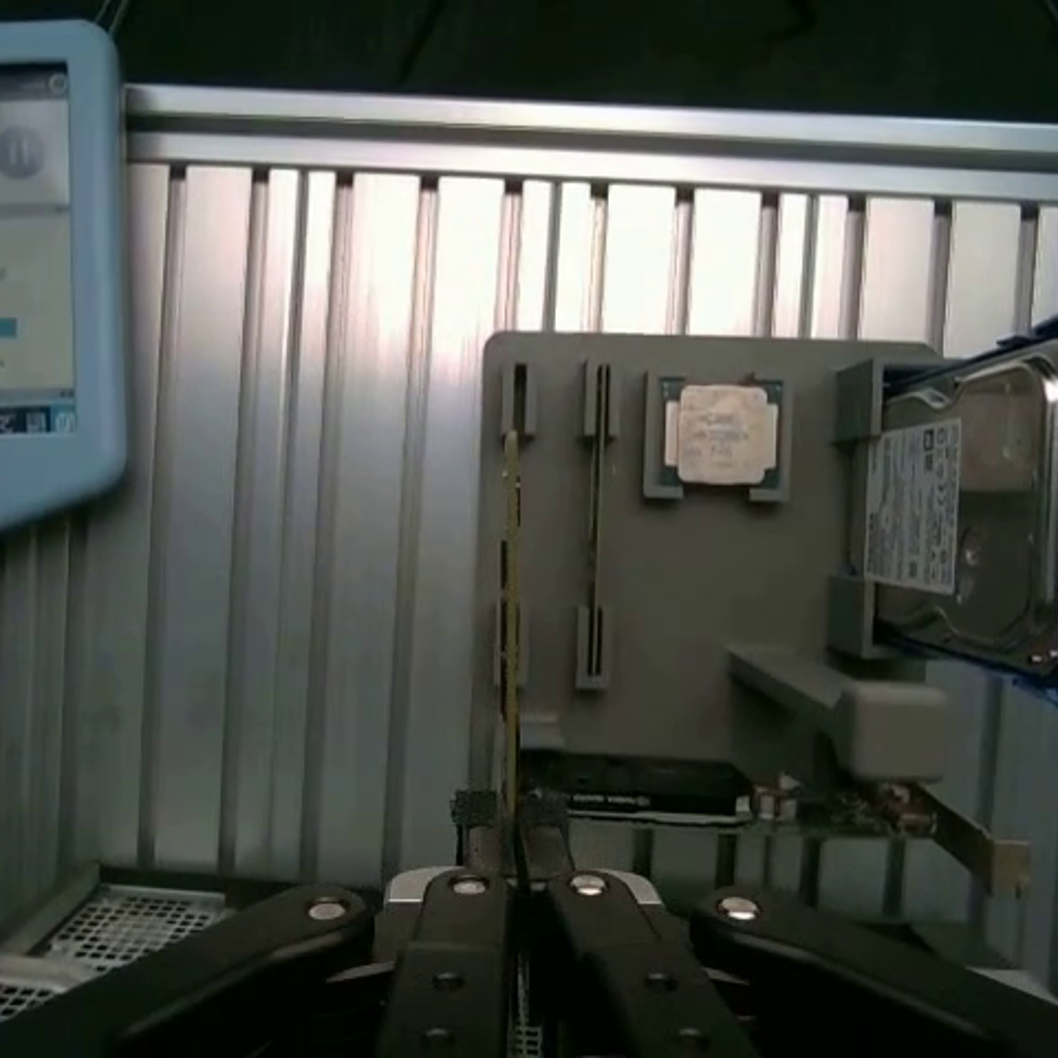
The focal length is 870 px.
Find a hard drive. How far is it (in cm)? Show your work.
Position in the image: (992, 516)
Opposite edges: (985, 664), (1002, 351)
Size in the image = √((1002 − 985)² + (664 − 351)²) = 313 px
Real size ≈ 10.3 cm
Depth = focal length × real size / size in the image = 870 × 10.3 / 313 = 28.6 cm
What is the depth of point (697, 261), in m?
0.402
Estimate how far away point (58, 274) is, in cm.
38.0
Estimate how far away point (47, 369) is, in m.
0.380
